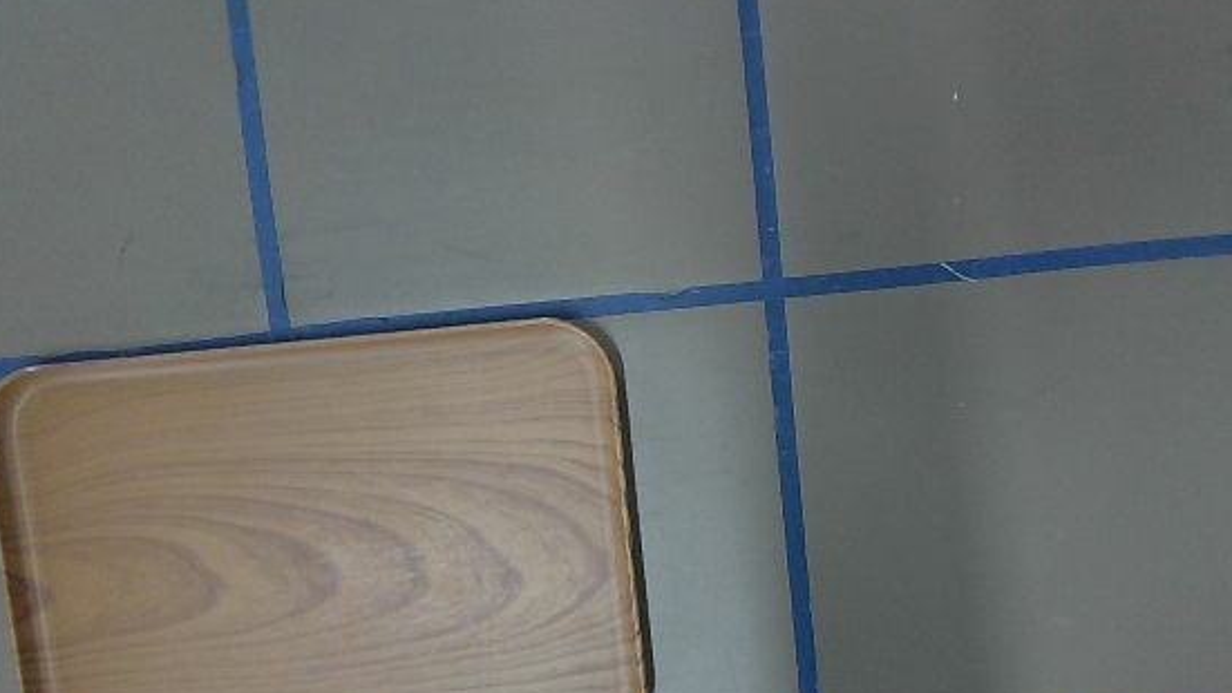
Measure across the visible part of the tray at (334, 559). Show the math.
Actual size ~ 31.1 cm
Edge pixels: (10, 591), (629, 534)
Size in pixels = sqrt((629 - 10)**2 + (591 - 534)**2) = 622 px
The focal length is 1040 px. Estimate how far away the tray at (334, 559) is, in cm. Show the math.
Distance from the camera = focal length * actual size / size in pixels = 1040 * 31.1 / 622 = 52.0 cm
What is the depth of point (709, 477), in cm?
51.9
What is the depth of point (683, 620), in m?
0.53
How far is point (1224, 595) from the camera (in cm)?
52.7
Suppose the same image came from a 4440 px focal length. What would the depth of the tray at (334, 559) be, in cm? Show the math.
Distance from the camera = focal length * actual size / size in pixels = 4440 * 31.1 / 622 = 222.0 cm
